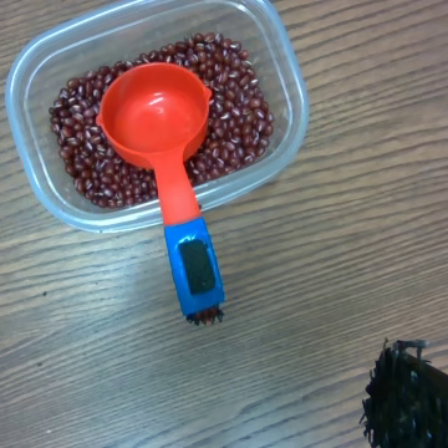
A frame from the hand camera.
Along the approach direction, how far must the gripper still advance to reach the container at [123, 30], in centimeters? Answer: roughly 18.1 centimeters
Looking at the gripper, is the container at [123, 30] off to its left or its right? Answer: left
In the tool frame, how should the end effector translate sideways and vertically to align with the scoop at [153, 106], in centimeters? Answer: left by 1.8 centimeters, then up by 3.1 centimeters
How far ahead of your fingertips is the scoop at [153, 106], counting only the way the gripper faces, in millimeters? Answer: roughly 194 millimeters
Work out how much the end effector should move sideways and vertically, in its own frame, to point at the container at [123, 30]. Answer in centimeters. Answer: left by 3.3 centimeters, then up by 7.5 centimeters
